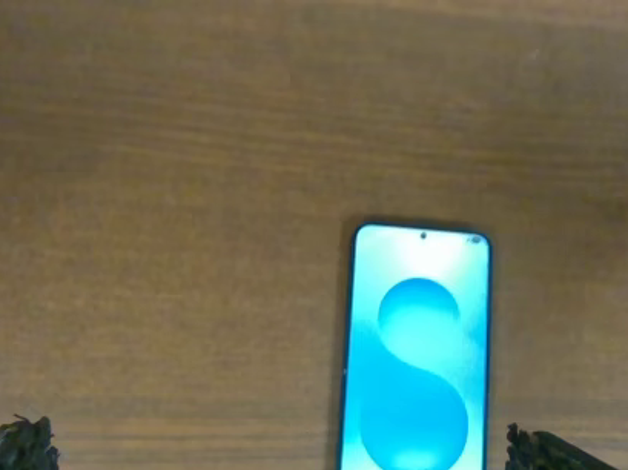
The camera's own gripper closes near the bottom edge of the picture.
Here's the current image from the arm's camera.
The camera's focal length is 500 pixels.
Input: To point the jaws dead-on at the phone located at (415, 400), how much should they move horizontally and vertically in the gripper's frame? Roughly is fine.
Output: right: 6 centimeters / down: 10 centimeters
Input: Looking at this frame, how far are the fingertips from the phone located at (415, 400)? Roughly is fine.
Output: ~18 centimeters
